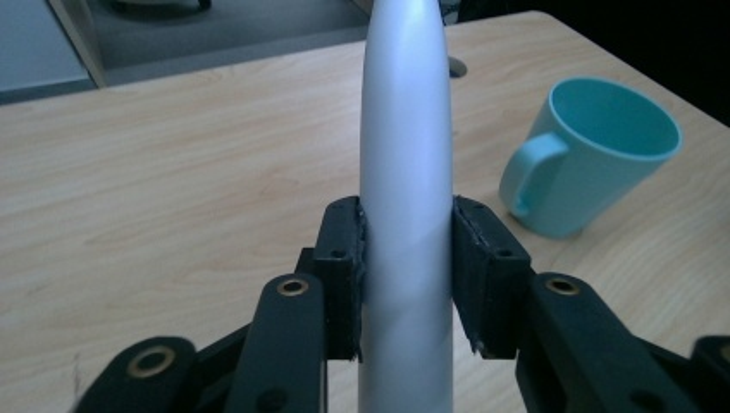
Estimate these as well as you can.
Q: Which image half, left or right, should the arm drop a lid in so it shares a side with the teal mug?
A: Right.
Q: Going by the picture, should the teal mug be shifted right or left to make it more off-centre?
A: Right.
